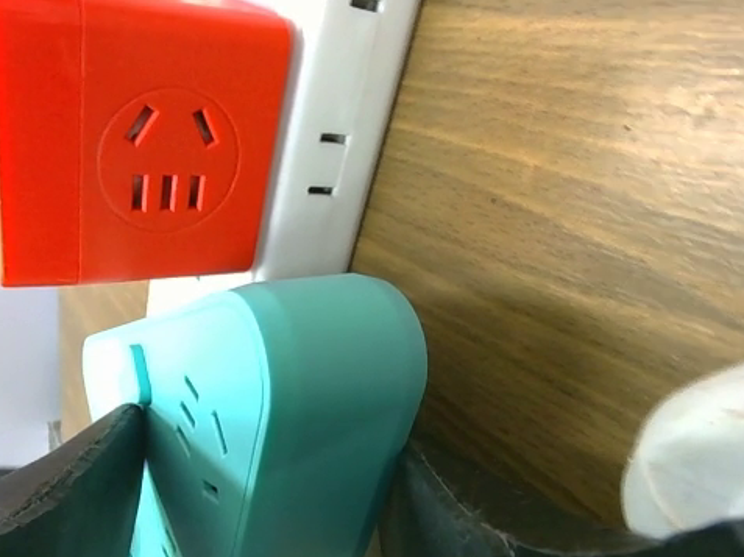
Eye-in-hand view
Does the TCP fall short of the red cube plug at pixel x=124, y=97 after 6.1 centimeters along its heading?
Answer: nope
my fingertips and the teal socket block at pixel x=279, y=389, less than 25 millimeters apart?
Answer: nope
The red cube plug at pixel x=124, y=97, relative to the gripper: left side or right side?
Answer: left
